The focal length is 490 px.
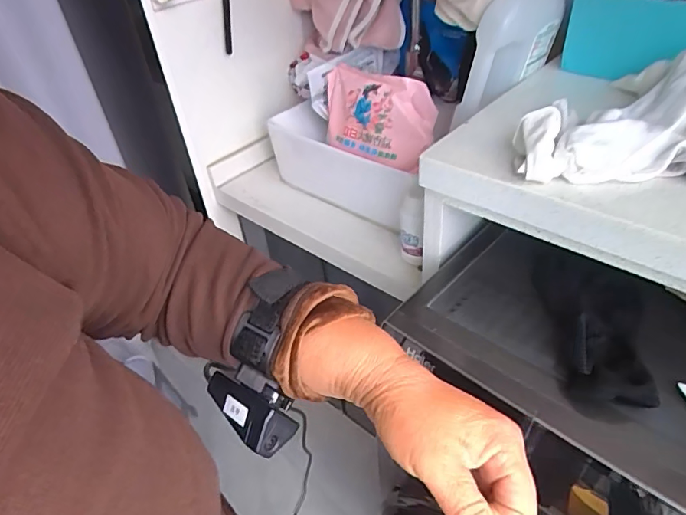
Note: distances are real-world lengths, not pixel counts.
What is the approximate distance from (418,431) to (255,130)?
3.127 ft

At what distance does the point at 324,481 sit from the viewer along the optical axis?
135.9cm

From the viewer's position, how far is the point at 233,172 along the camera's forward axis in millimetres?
1043

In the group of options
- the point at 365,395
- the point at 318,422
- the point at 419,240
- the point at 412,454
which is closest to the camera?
the point at 412,454

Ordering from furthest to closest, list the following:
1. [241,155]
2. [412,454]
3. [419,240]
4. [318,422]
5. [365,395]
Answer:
1. [318,422]
2. [241,155]
3. [419,240]
4. [365,395]
5. [412,454]

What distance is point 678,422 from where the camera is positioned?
0.47m

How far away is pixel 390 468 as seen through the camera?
0.78 meters

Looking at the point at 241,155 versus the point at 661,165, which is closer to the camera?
the point at 661,165

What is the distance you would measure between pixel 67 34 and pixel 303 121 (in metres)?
0.51

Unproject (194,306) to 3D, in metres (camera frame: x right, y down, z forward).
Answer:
(-0.101, 0.033, 0.333)

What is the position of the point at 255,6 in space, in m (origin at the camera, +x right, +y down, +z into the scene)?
(-0.176, -0.504, 0.982)

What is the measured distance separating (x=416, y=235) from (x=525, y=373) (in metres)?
0.30

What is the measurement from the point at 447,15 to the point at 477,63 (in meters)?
0.08

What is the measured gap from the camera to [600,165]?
1.677 feet

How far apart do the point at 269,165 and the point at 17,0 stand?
0.57 m

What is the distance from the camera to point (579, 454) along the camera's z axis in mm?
458

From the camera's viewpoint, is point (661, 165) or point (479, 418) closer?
point (479, 418)

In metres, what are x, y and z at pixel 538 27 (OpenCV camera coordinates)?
(0.276, -0.323, 0.688)

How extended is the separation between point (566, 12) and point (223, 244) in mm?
645

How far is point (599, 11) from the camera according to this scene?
68.6 centimetres

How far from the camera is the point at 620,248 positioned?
1.578 ft

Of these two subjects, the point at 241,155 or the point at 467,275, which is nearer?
the point at 467,275

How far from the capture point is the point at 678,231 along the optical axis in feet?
1.48
